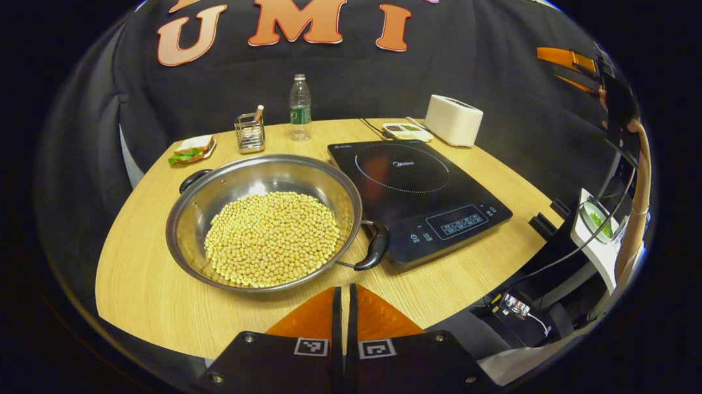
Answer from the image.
(1) distance from camera to the sandwich plate located at column 191, row 149? Answer in a sentence.
Solution: From where the picture was taken, the sandwich plate located at column 191, row 149 is about 437mm away.
(2) How far from the camera would you say the divided dish located at column 407, row 131 is? Answer in a sentence.
Solution: The divided dish located at column 407, row 131 has a depth from the camera of 654mm.
(3) Check which of the white toaster located at column 454, row 120 and the black induction cooktop located at column 415, row 187 is farther from the camera. Answer in a sentence.
Solution: Checking the white toaster located at column 454, row 120 against the black induction cooktop located at column 415, row 187, the farther from the camera turns out to be the white toaster.
(4) Let me know the depth of the steel pot located at column 262, row 220. Answer in a sentence.
Solution: The camera's distance to the steel pot located at column 262, row 220 comes out to 311mm.
(5) Which is nearer in depth, the spot at pixel column 238, row 105 or the spot at pixel column 426, row 219? Answer in a sentence.
Solution: Weighing the spot at pixel column 238, row 105 against the spot at pixel column 426, row 219 for camera distance, the nearer is the spot at pixel column 426, row 219.
